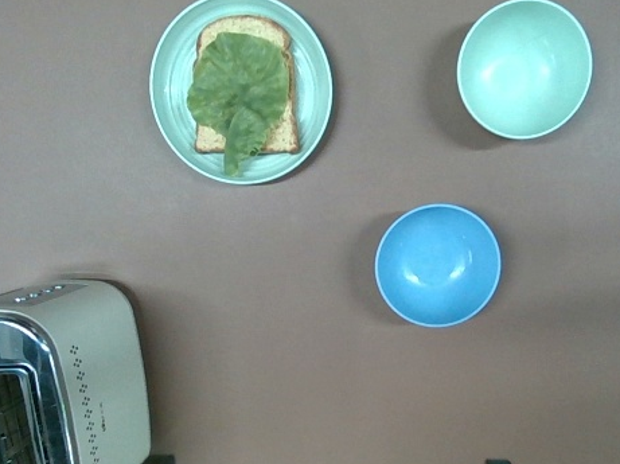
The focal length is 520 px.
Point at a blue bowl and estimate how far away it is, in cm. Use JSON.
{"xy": [437, 265], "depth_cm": 60.3}
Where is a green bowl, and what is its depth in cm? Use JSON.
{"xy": [525, 59], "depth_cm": 56.0}
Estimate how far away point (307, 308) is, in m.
0.634
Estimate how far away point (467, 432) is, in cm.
65.9
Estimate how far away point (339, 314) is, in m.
0.634
